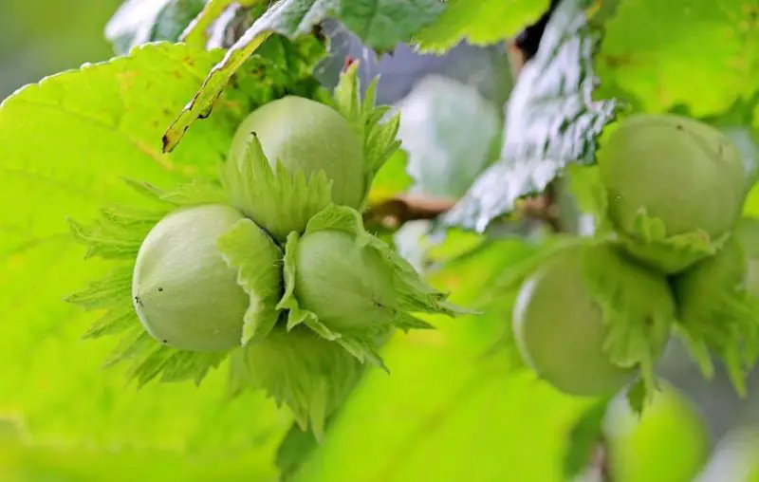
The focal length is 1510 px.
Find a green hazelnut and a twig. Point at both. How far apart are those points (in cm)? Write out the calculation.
Green hazelnut: pixel (308, 143), depth: about 17.9 cm
Twig: pixel (443, 205), depth: about 24.8 cm
Offset across the image: about 2.0 cm
Depth offset = 24.8 - 17.9 = 6.9 cm
Distance = sqrt(offset across the image^2 + depth offset^2) = sqrt(2.0^2 + 6.9^2) = 7.2 cm
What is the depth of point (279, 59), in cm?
19.1
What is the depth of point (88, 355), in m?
0.223
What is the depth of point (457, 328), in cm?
26.3
